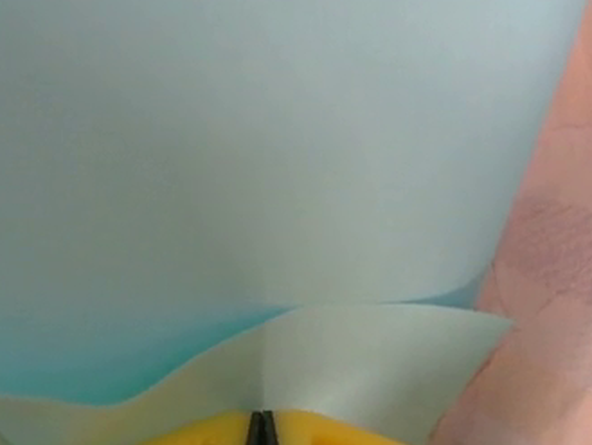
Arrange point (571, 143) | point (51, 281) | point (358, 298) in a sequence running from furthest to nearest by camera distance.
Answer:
1. point (571, 143)
2. point (358, 298)
3. point (51, 281)

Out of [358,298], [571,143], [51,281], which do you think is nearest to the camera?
[51,281]

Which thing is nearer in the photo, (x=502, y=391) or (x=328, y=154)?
(x=328, y=154)

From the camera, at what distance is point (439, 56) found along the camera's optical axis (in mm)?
90

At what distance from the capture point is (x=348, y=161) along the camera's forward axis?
0.278ft

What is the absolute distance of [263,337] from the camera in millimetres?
85

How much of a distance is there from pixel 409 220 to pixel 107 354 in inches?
1.81

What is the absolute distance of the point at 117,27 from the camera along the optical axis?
0.06 metres

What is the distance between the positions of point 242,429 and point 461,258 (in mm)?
47

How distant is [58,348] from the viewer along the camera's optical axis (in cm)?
6.5

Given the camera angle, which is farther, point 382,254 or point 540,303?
point 540,303

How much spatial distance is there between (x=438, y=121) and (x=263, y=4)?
35 millimetres

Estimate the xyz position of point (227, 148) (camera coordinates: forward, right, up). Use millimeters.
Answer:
(71, -7, 8)

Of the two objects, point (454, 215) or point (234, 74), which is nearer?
point (234, 74)

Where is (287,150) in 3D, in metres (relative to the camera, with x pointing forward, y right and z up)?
(0.077, -0.001, 0.008)

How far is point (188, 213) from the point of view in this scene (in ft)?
0.23

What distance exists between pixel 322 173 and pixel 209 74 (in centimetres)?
2.2

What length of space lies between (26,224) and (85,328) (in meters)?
0.01

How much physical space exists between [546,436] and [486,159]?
109 mm

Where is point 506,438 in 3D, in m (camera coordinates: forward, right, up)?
(0.168, 0.048, -0.049)

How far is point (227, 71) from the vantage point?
0.222 ft

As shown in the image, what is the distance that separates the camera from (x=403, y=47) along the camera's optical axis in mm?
85

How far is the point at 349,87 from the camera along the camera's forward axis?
0.265 feet
